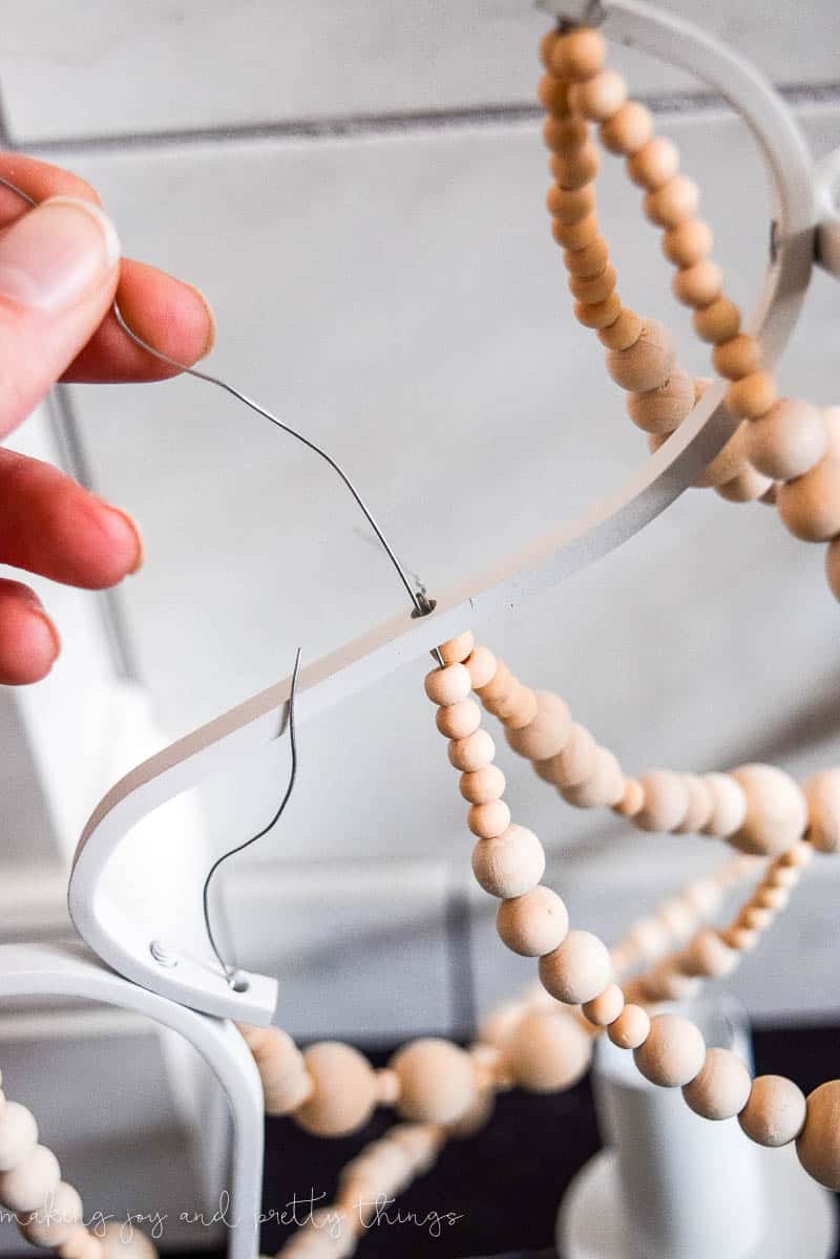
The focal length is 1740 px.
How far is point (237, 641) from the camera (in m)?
0.426
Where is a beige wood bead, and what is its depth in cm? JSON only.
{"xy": [336, 1090], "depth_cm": 36.3}
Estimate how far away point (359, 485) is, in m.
0.396
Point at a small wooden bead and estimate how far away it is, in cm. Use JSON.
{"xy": [769, 811], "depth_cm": 36.6}
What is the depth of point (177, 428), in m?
0.389
